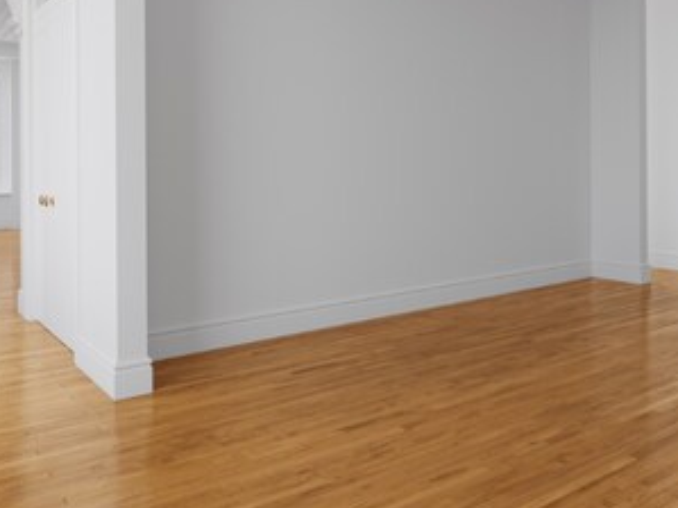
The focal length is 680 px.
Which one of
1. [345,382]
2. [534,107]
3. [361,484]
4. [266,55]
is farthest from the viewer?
[534,107]

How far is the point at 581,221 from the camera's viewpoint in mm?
7040

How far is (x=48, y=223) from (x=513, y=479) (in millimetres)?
3887

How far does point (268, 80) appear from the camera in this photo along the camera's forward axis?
477cm

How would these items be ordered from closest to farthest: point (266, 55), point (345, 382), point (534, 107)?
point (345, 382)
point (266, 55)
point (534, 107)

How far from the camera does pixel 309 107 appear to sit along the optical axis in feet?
16.4

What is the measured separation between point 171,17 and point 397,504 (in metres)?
3.27

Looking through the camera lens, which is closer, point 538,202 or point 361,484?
point 361,484

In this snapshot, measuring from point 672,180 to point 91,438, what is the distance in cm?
676

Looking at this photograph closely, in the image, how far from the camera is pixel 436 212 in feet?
19.2

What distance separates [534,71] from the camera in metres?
6.42

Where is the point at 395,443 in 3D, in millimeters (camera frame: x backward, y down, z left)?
(-3116, 821, -260)

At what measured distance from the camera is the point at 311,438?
3.20 m

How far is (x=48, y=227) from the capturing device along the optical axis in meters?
5.17

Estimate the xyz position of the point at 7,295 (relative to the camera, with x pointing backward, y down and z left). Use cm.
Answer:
(-681, 36, 313)

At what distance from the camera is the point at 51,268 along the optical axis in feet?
17.0

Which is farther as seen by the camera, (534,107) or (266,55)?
(534,107)

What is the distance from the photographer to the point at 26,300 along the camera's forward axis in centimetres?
576

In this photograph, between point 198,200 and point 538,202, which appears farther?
point 538,202

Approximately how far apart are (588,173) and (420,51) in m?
2.62

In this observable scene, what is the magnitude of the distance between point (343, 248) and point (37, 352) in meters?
2.21

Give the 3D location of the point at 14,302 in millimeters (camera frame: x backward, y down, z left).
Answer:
(-6478, 403, 2917)

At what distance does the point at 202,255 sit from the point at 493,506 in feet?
8.92
